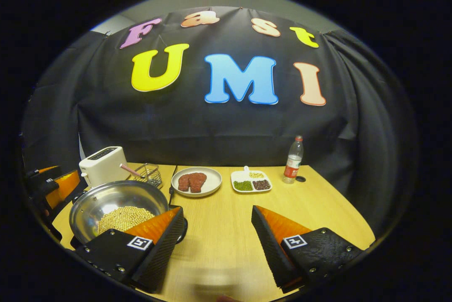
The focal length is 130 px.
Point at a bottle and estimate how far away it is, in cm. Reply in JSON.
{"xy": [296, 149], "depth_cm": 46.0}
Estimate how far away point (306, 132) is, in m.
0.578
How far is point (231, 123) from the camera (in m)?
0.613
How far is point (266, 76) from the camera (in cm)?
50.1
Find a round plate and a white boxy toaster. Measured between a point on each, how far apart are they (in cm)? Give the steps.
Round plate: pixel (212, 183), depth ~ 53.2 cm
White boxy toaster: pixel (104, 165), depth ~ 38.0 cm
Offset in the image plane ~ 42.1 cm
Depth offset = 53.2 - 38.0 = 15.2 cm
Straight-line distance = sqrt(offset in the image plane**2 + depth offset**2) = sqrt(42.1**2 + 15.2**2) = 44.8 cm
